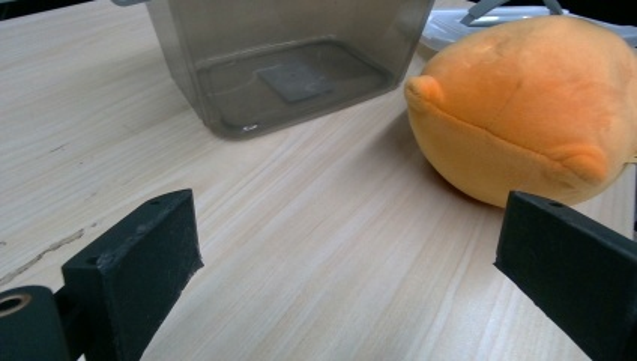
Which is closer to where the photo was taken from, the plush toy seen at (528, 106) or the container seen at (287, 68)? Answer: The plush toy
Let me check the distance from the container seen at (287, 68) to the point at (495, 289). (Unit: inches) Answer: 7.4 in
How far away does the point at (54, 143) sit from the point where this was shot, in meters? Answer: 0.233 m
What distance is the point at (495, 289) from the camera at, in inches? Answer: 7.0 in
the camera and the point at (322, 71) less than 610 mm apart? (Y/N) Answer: Y
